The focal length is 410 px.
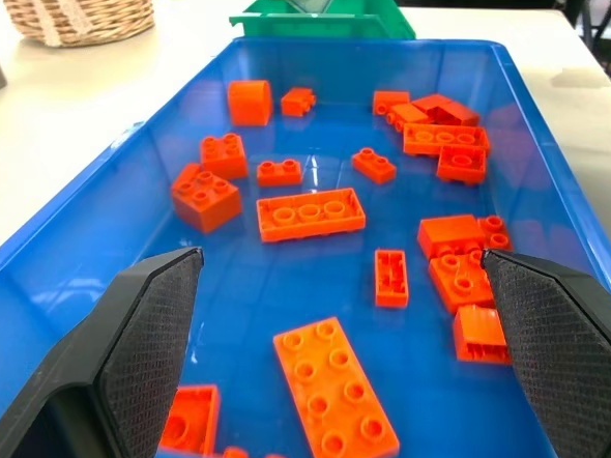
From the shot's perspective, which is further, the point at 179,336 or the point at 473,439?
the point at 473,439

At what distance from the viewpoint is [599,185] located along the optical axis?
0.895 feet

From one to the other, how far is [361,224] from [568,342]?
17.2cm

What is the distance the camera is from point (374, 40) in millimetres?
344

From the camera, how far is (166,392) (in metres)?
0.08

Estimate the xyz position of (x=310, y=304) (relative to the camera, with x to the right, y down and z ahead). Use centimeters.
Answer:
(0.2, 3.8, 20.7)

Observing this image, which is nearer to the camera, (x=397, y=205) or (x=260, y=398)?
(x=260, y=398)

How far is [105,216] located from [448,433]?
0.616 feet

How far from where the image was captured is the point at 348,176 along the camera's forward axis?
11.34 inches

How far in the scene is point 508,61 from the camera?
300 mm

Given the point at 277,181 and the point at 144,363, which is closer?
the point at 144,363

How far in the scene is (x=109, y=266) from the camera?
21.2 cm

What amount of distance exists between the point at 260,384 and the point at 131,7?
23.32 inches

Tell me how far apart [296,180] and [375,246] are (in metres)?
0.08

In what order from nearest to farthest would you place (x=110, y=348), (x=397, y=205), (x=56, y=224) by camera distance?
(x=110, y=348), (x=56, y=224), (x=397, y=205)

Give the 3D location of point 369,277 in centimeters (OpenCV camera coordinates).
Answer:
(3.4, 2.6, 21.8)

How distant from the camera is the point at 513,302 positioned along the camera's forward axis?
0.297 ft

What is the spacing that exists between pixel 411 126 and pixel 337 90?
0.298 ft

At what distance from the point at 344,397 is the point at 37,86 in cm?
48.7

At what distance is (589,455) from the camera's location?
64 mm

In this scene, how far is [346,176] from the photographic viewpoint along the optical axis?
0.945 ft

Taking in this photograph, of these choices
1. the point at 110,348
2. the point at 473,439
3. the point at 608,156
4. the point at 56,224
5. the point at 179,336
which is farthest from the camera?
the point at 608,156

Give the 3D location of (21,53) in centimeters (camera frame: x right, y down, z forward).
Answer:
(-38.2, -23.7, 54.2)
